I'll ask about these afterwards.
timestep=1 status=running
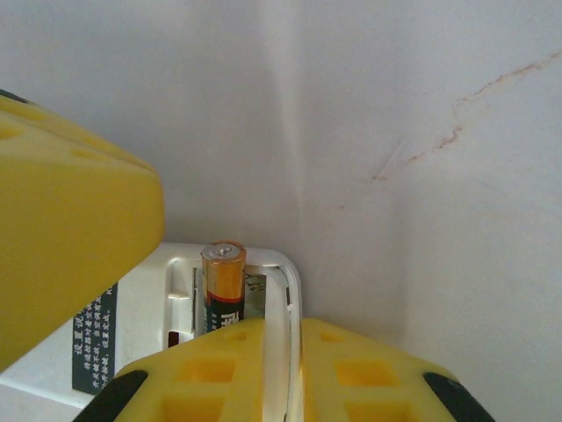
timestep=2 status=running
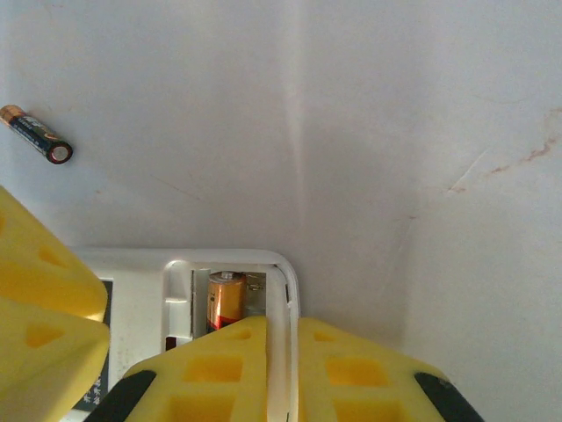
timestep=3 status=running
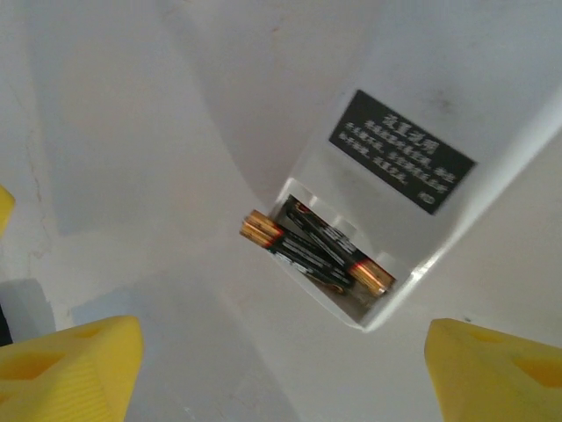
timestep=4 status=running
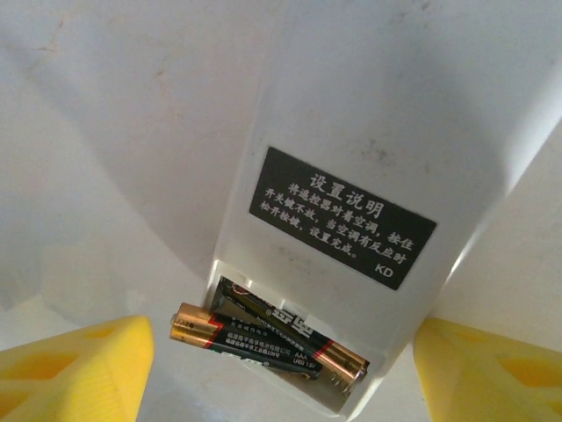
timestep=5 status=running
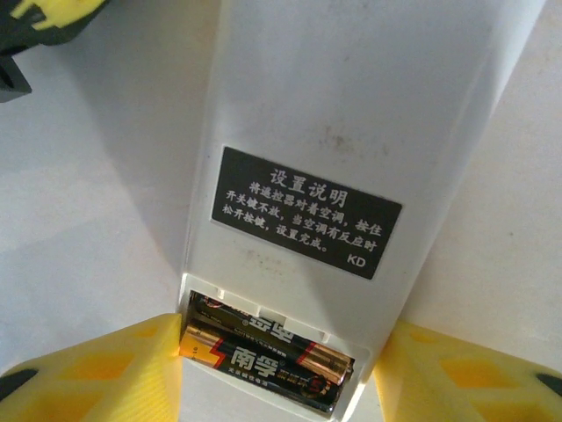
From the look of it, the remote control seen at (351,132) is 6.1 cm from the camera.
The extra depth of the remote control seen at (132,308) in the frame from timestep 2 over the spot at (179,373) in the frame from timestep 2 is 3.0 cm.
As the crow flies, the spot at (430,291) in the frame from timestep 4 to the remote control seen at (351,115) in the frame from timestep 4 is 3.8 cm.
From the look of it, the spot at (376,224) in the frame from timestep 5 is 6.5 cm from the camera.
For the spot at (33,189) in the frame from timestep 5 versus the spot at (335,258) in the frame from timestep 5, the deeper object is the spot at (33,189) in the frame from timestep 5.
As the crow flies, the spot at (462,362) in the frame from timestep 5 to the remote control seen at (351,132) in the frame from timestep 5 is 5.2 cm.
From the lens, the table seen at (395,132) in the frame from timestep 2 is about 9.0 cm away.
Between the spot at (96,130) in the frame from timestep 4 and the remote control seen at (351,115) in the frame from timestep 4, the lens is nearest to the remote control seen at (351,115) in the frame from timestep 4.
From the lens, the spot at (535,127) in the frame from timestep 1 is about 7.7 cm away.
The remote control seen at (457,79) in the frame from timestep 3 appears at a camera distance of 8.2 cm.
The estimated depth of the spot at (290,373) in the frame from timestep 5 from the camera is 8.3 cm.
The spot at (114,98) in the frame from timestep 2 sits 13.6 cm from the camera.
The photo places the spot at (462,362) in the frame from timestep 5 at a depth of 7.0 cm.
